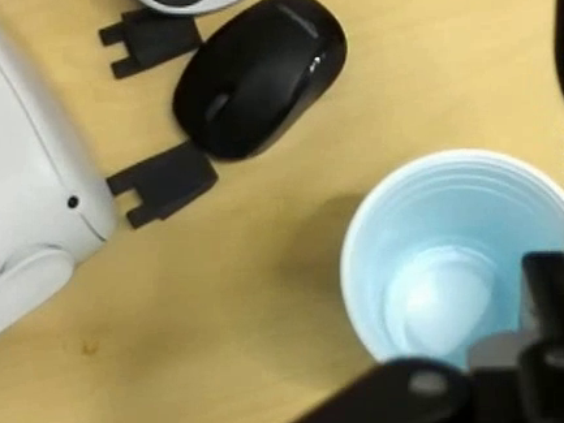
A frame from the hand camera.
Question: How much distance separates the camera from the spot at 538,43?
(A) 82.4 centimetres
(B) 49.6 centimetres
Answer: B

Question: Give the depth of the spot at 502,160 relative to the camera.
(A) 63.5 centimetres
(B) 35.9 centimetres
Answer: B

Question: Find the distance between the spot at 97,297 and the spot at 314,180.
(A) 12.1 centimetres
(B) 6.1 centimetres
Answer: A

